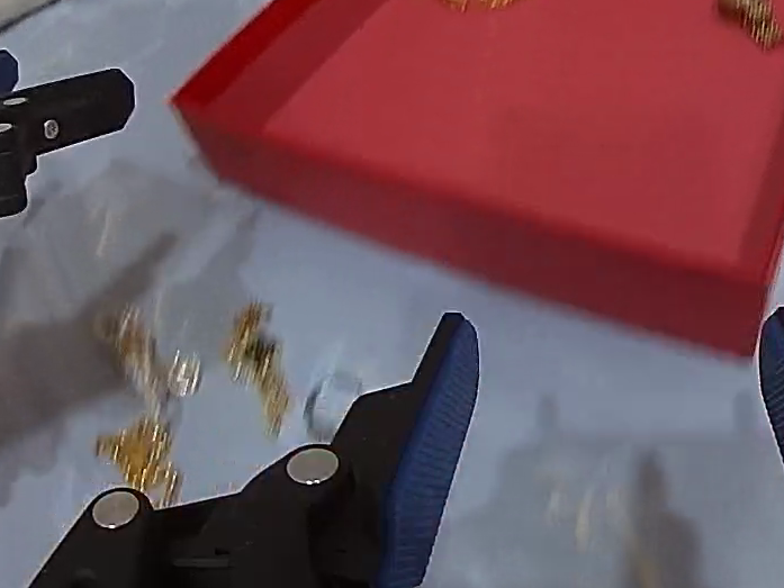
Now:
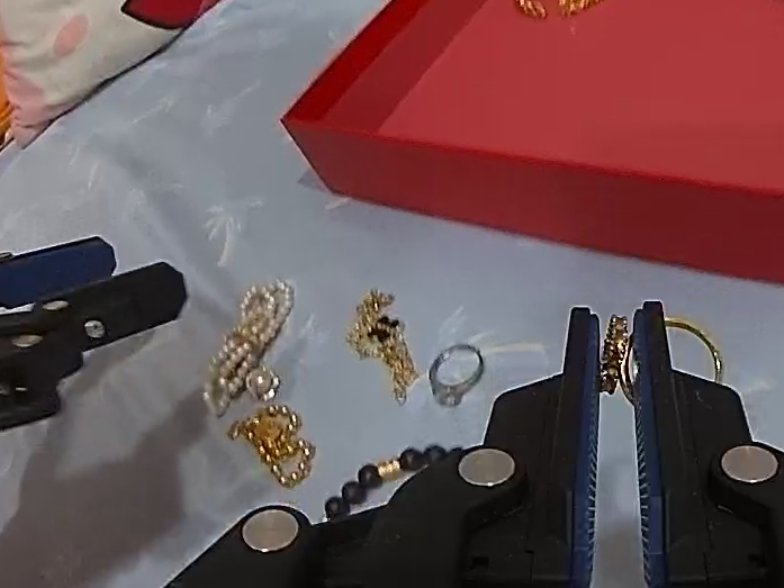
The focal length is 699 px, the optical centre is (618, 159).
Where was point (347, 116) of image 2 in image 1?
[238, 103]
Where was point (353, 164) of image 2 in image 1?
[241, 157]
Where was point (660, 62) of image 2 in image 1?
[583, 76]
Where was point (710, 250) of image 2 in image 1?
[619, 305]
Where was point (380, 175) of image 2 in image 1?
[269, 175]
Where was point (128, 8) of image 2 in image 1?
out of view
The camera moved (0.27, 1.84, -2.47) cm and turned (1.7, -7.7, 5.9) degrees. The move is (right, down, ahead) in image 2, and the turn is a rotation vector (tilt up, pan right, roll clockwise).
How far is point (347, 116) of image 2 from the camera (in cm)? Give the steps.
Same point in image 1: (238, 103)
Lens distortion: too large to triangulate
Depth by eye ≈ 32.5 cm
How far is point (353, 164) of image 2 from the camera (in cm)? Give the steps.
Same point in image 1: (241, 157)
Lens distortion: too large to triangulate
Depth by eye ≈ 28.7 cm
